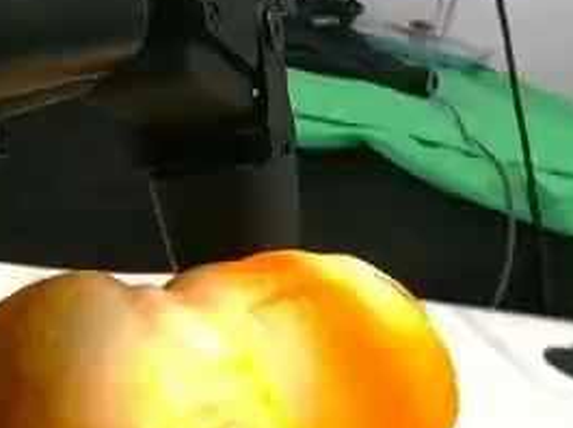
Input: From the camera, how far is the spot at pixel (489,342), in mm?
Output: Roughly 516 millimetres.
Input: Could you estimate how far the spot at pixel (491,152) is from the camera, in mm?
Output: Maybe 584 millimetres.
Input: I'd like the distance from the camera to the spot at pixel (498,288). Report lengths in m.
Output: About 0.57 metres.
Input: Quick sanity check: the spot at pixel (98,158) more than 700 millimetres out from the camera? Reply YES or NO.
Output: NO
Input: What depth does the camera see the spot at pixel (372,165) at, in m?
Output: About 0.54 metres from the camera.
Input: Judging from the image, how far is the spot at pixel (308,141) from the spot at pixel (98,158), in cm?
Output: Around 13 centimetres, point to point.
